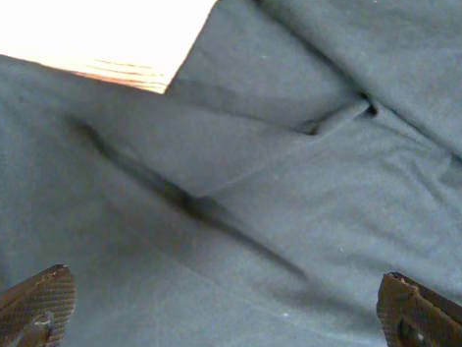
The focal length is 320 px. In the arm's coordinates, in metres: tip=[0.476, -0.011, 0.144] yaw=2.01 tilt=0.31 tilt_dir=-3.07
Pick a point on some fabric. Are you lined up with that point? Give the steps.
Fabric: pixel (327, 165)
Going straight down, the gripper lands at: (204, 182)
Gap right in the picture ≈ 0.096 m
Gap up in the picture ≈ 0.012 m
Picture right, in the arm's axes = (cos(yaw), sin(yaw)) = (cos(2.01), sin(2.01)) = (-0.425, 0.905)
Picture up, in the arm's axes = (-sin(yaw), cos(yaw)) = (-0.905, -0.425)
Move = gap right · picture right + gap up · picture up = 0.096 · (-0.425, 0.905) + 0.012 · (-0.905, -0.425) = (-0.052, 0.082) m
Goal = tip + move = (0.476, -0.011) + (-0.052, 0.082) = (0.424, 0.071) m
Length of the move = √((-0.052)² + 0.082²) = 0.097 m
Lined up (within 0.02 m)? 0.097 ≥ 0.02, so no
